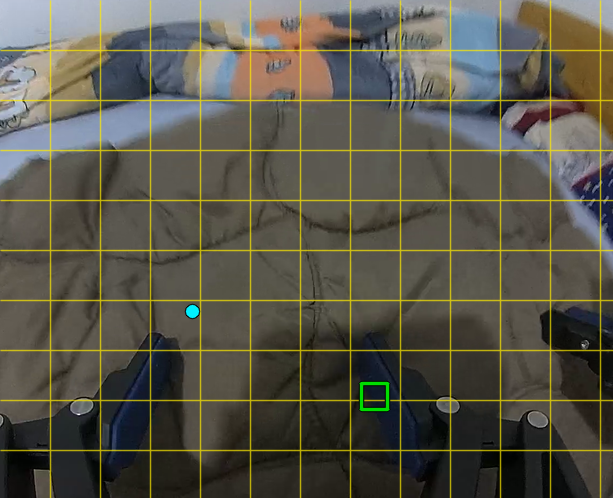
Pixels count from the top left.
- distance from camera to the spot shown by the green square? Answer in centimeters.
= 9
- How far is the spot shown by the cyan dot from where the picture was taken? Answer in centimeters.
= 13
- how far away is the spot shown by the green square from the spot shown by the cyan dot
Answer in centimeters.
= 8
